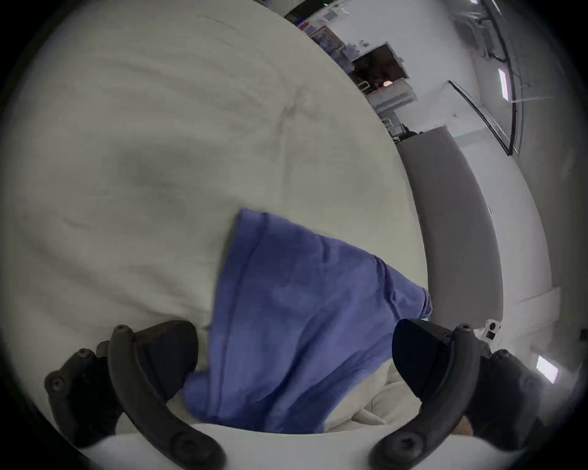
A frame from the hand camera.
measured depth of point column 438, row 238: 0.823 m
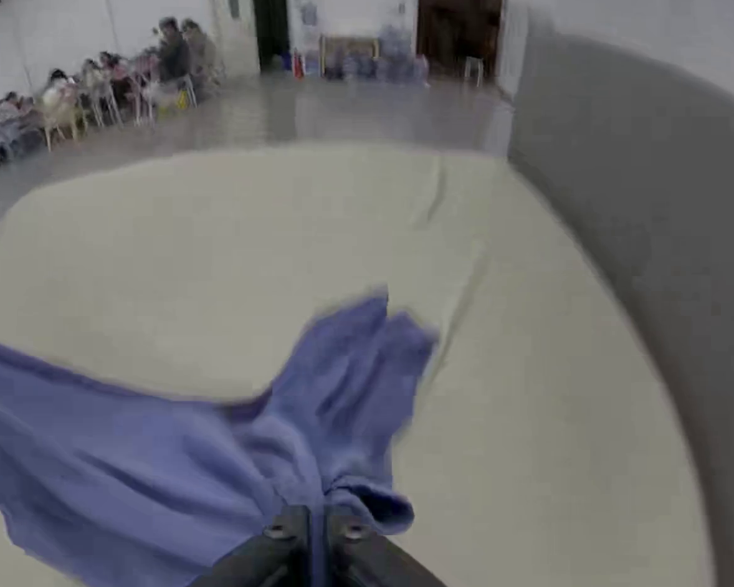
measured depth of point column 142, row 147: 2.930 m
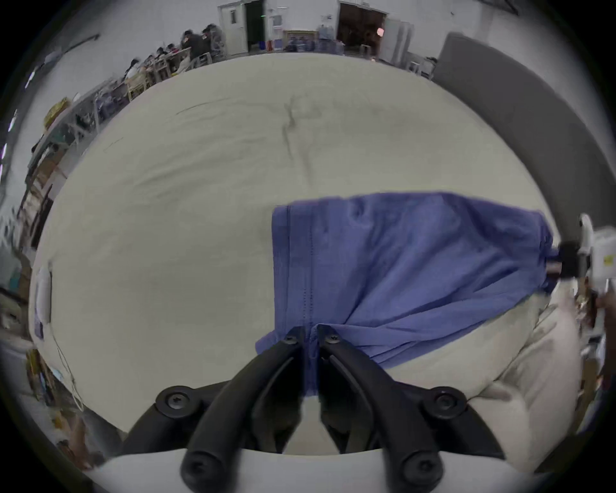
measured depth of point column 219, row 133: 0.227 m
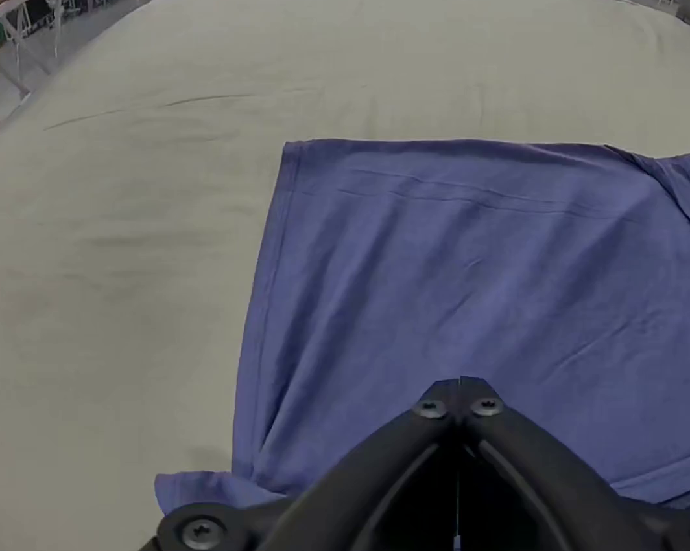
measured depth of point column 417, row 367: 0.220 m
